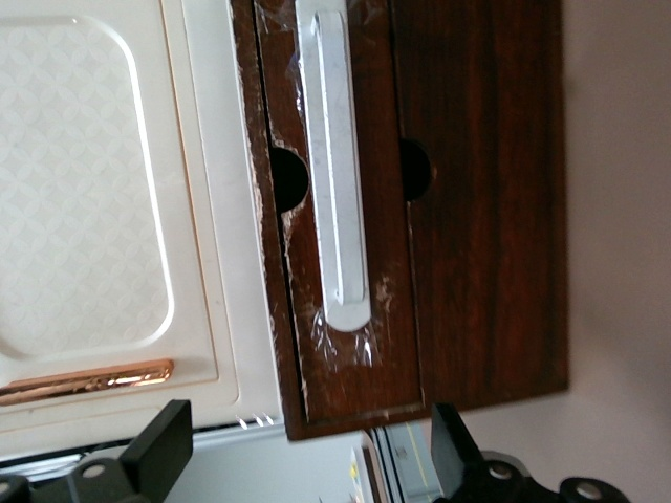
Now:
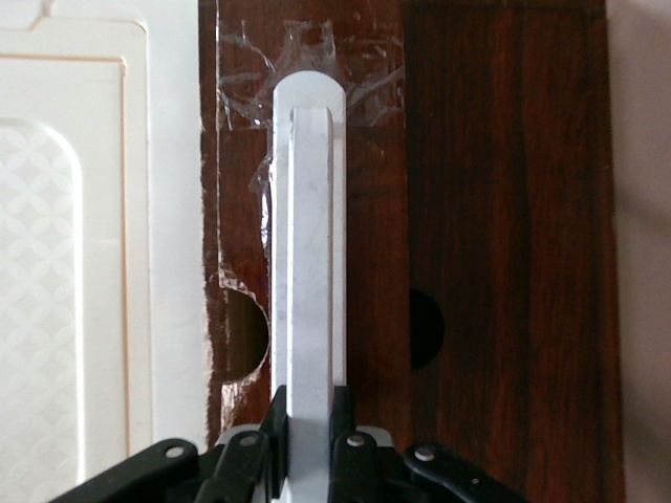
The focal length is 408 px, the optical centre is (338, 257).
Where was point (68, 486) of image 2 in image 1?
[163, 312]
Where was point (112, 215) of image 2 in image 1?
[165, 97]
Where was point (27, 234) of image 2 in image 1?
[99, 117]
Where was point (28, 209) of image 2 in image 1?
[96, 95]
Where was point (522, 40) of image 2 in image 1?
out of view
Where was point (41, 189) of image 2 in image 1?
[103, 78]
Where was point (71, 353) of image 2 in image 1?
[149, 211]
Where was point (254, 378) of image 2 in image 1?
[302, 206]
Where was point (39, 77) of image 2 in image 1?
out of view
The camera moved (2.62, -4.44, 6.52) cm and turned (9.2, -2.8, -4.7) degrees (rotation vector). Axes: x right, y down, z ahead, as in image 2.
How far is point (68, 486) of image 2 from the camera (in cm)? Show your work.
Same point in image 1: (163, 312)
Lens distortion: small
Without the rotation = (163, 312) rotated by (-9.2, 2.8, 4.7) degrees = (174, 365)
Parallax in y = 365 - 486 = -121 px
Pixels from centre = 365 - 257 = 108 px
Depth = (focal length * move down - pixels from centre * move ahead) / parallax = (408 * (-4.44) - 108 * 6.52) / (-121) = (-1811.52 - 704.16) / (-121) = -2515.68 / (-121) = 20.8 cm
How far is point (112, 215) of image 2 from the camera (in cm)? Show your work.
Same point in image 1: (165, 97)
Lens distortion: small
Without the rotation = (165, 97) rotated by (-9.2, 2.8, 4.7) degrees = (206, 159)
Parallax in x = 206 - 112 = 94 px
Pixels from centre = 206 - 338 = -132 px
Depth = (focal length * move right - pixels from centre * move ahead) / parallax = (408 * 2.62 - (-132) * 6.52) / 94 = (1068.96 - (-860.64)) / 94 = 1929.6 / 94 = 20.5 cm
